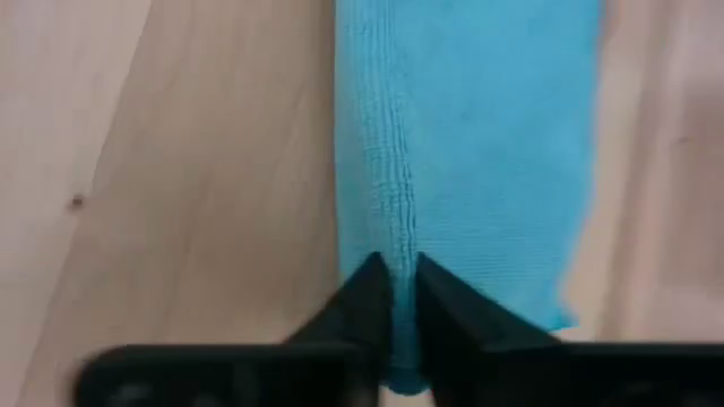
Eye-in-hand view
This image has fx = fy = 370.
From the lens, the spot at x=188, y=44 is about 0.106 m away.
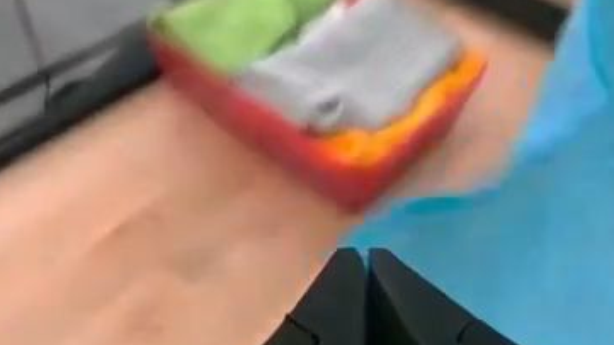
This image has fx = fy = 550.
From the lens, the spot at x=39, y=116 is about 0.477 m away.
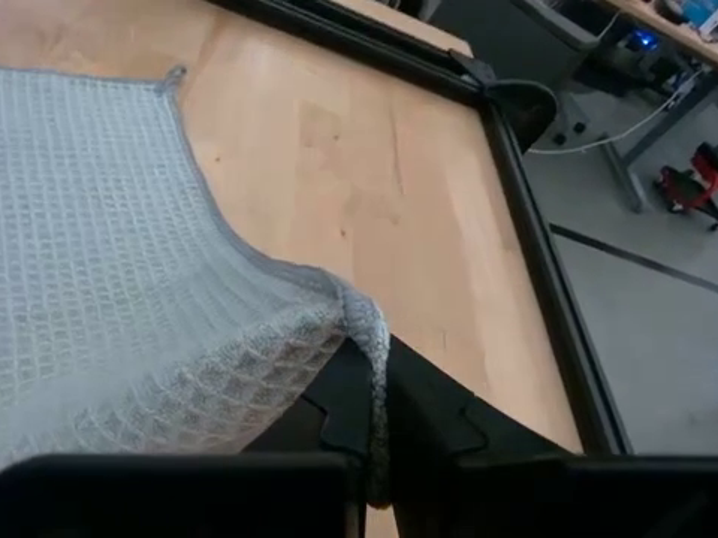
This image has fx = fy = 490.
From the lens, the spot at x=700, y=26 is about 2.225 m away.
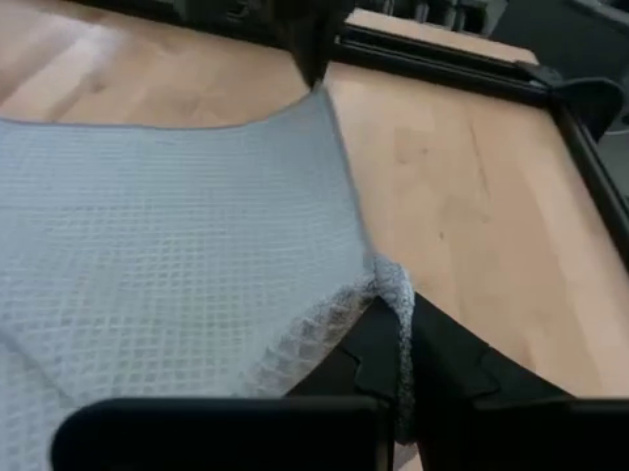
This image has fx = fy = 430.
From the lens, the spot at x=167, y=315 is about 0.247 m away.
